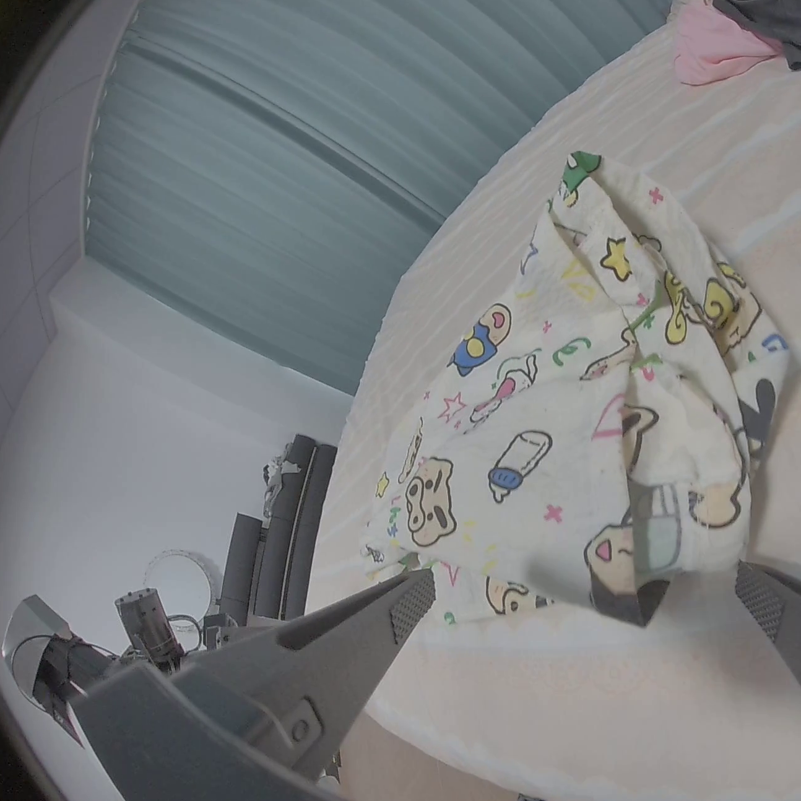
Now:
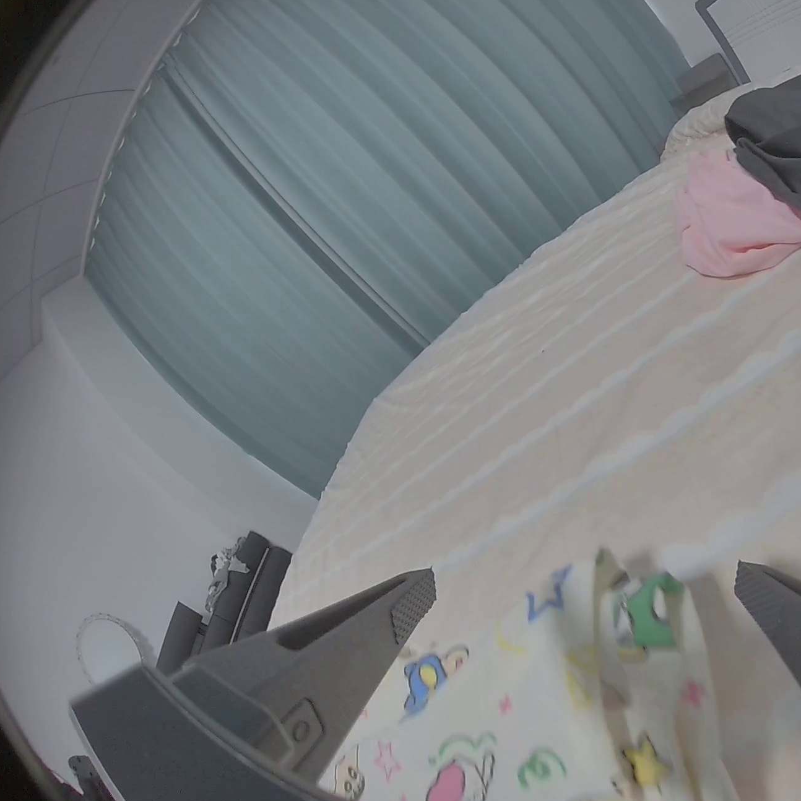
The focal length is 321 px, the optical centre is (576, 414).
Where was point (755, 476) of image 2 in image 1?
[717, 154]
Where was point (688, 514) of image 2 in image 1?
[677, 180]
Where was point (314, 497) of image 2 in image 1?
[350, 390]
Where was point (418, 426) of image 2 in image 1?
[457, 256]
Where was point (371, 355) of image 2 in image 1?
[388, 236]
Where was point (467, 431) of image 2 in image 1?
[508, 228]
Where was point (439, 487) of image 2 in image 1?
[489, 265]
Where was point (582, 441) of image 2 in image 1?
hidden
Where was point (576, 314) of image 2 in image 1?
[593, 133]
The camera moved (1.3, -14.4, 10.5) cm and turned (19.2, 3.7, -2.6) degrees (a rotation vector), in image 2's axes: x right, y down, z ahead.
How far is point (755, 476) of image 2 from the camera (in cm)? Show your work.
Match in image 1: (717, 154)
Lens distortion: too large to triangulate
Depth by eye ≈ 13.8 cm
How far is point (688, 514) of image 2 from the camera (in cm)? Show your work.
Match in image 1: (677, 180)
Lens distortion: too large to triangulate
Depth by eye ≈ 14.8 cm
